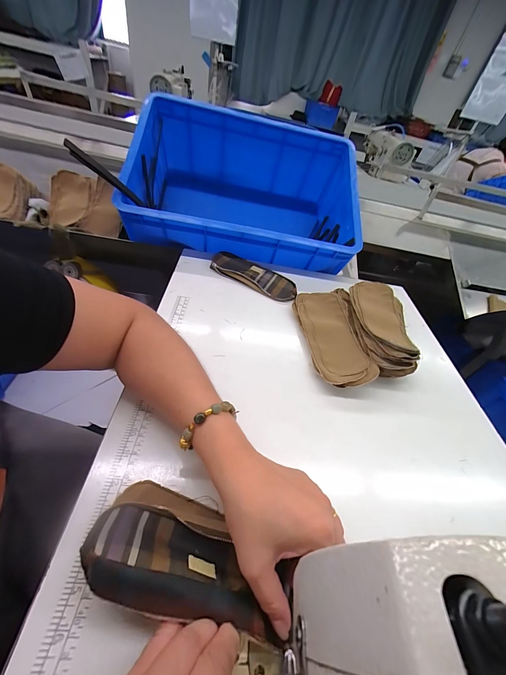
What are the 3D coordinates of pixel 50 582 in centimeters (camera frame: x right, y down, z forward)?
(-16.0, 19.3, 20.9)

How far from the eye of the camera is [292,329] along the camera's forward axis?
1.506 ft

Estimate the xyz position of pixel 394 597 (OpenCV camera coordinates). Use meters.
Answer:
(0.040, 0.073, 0.075)

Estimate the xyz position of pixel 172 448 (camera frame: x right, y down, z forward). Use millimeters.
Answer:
(-90, 124, 296)

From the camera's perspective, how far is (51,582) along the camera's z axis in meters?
0.209

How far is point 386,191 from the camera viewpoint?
1485mm

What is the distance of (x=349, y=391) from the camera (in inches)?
15.63

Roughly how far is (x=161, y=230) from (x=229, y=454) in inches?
19.42

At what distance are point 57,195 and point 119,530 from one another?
76.0 centimetres

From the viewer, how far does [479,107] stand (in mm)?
1282

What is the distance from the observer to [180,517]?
0.249m

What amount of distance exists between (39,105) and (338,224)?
33.55 inches

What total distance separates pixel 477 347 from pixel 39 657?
1384 mm

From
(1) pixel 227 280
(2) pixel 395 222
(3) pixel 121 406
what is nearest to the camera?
(3) pixel 121 406

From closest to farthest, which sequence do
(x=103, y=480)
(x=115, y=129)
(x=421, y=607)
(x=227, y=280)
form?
1. (x=421, y=607)
2. (x=103, y=480)
3. (x=227, y=280)
4. (x=115, y=129)

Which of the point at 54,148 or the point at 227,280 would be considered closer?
the point at 227,280

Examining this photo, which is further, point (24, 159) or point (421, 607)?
point (24, 159)

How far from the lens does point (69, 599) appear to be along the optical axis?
205mm

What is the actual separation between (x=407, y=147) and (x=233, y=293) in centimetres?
159.3

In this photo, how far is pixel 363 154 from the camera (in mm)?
1941

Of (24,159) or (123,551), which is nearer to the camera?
(123,551)

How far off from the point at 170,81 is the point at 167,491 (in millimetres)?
1716

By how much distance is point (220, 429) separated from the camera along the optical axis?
250mm
